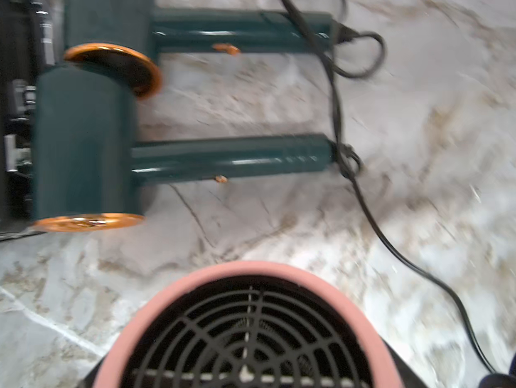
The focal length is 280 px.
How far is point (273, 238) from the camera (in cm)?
25.6
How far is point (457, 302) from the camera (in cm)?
25.5
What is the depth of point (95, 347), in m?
0.235
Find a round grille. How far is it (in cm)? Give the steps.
Location: (248, 356)
Endpoints: (132, 353), (362, 352)
Size in the image = √((362 − 132)² + (353 − 352)²) = 230 px
Real size ≈ 5.5 cm
Depth = focal length × real size / size in the image = 280 × 5.5 / 230 = 6.7 cm
